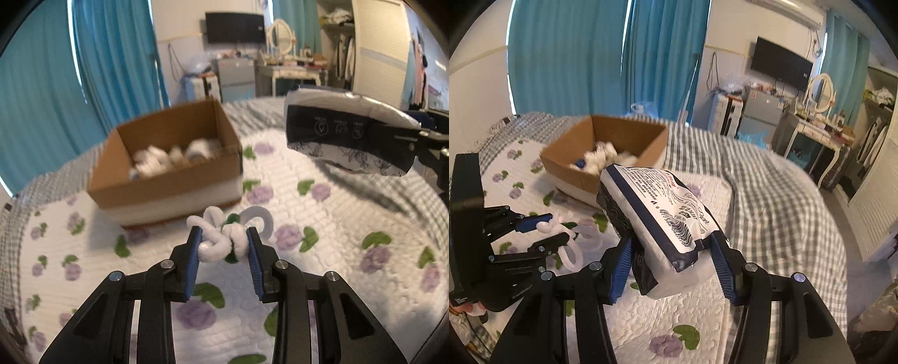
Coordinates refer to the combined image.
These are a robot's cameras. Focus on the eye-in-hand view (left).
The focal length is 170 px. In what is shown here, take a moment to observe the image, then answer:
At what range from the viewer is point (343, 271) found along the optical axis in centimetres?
17.5

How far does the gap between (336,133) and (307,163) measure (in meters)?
0.25

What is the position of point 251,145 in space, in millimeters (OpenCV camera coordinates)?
(64, -93, 375)

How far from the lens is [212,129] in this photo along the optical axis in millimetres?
364

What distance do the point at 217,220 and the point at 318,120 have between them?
105 mm

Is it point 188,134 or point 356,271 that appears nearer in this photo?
point 356,271

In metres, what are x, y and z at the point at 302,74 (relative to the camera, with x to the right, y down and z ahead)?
(0.960, -1.355, 1.571)

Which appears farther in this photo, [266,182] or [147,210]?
[266,182]

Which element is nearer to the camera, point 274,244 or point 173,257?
point 173,257

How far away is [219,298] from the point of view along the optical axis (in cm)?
18.1

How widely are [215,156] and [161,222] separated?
0.490 feet

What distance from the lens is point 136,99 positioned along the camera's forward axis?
1.69 meters

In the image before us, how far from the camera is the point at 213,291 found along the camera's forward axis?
0.19 m

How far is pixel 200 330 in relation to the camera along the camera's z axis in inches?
6.01

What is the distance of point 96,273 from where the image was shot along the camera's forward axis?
0.21 m

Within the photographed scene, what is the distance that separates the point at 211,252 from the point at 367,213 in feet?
0.92

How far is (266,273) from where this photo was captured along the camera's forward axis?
0.235ft
